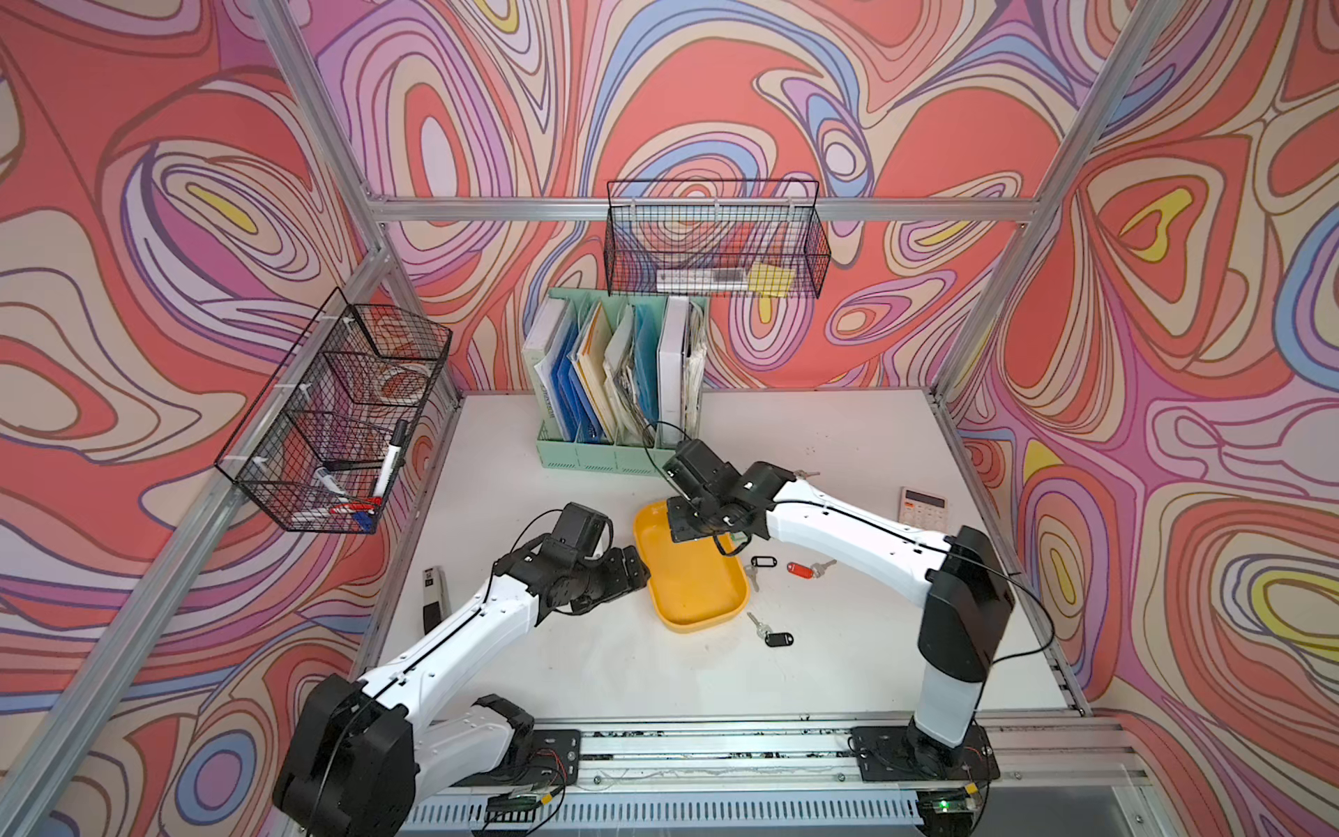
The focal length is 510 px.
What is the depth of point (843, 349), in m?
1.172
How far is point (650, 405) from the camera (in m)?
1.052
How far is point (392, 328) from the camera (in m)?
0.978
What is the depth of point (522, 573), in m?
0.593
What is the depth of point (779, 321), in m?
1.131
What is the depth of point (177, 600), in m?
0.541
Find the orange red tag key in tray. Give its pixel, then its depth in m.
(806, 573), 0.929 m
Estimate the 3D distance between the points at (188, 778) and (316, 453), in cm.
40.4
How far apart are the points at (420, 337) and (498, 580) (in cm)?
51.3
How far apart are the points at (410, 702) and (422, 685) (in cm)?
1.9
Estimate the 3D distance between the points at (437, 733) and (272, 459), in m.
0.414
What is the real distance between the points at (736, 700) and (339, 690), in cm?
58.1
